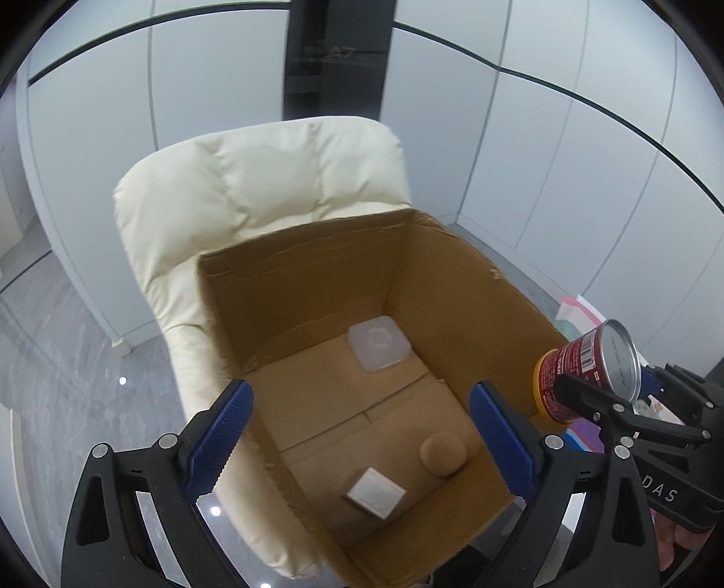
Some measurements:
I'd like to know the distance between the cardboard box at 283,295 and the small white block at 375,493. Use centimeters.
26.8 cm
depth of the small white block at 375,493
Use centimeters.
27.8 cm
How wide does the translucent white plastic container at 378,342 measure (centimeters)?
8.2 cm
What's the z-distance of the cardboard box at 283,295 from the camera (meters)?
0.331 m
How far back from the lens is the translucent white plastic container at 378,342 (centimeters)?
42.0 cm
